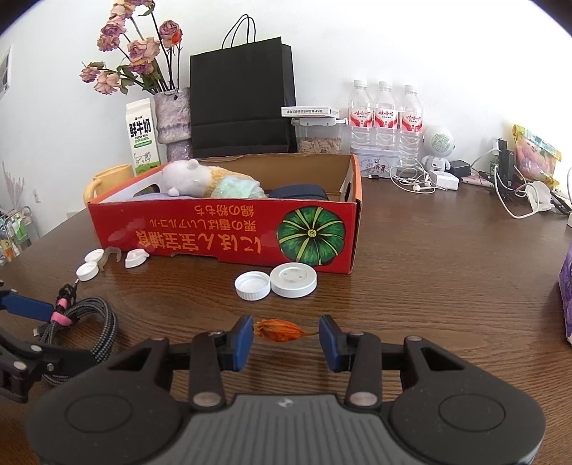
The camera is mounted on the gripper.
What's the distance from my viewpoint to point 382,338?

About 175 millimeters

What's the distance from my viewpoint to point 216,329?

About 190 millimeters

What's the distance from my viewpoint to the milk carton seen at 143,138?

About 576 millimeters

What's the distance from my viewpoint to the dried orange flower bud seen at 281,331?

About 145 millimeters

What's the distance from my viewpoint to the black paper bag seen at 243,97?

About 529 millimeters

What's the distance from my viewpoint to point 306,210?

About 213 millimeters

